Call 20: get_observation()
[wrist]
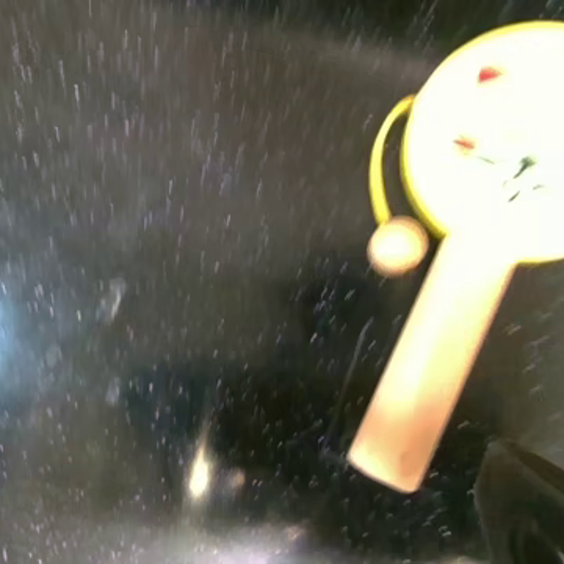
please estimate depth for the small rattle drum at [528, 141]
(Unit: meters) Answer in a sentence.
As far as I can tell, the small rattle drum at [528, 141] is 0.104 m from the camera.
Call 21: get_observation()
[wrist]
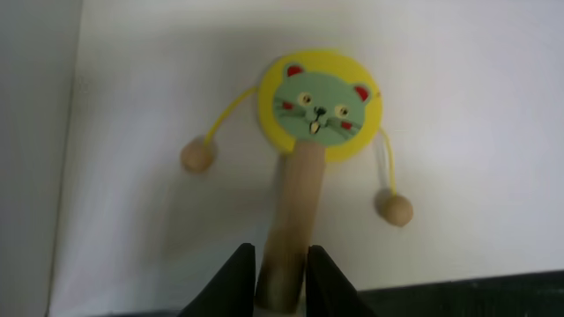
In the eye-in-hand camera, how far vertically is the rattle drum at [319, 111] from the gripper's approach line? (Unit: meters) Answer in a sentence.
The gripper's vertical error to the rattle drum at [319, 111], expressed in its own frame, is 0.038 m up.
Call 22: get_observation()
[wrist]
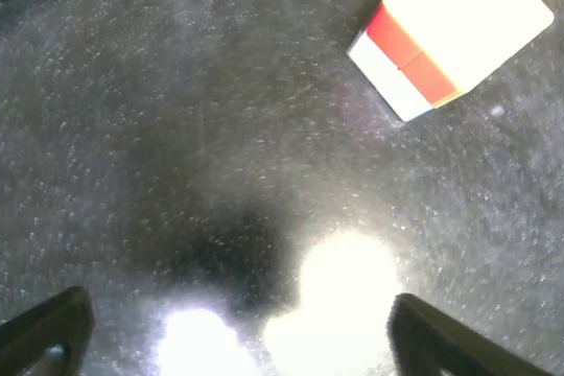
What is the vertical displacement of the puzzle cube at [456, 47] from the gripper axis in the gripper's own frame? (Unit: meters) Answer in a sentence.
In the gripper frame, the vertical correction needed to align with the puzzle cube at [456, 47] is 0.060 m up.
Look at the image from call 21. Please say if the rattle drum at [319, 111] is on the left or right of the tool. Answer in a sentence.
Relative to the gripper, the rattle drum at [319, 111] is on the right.
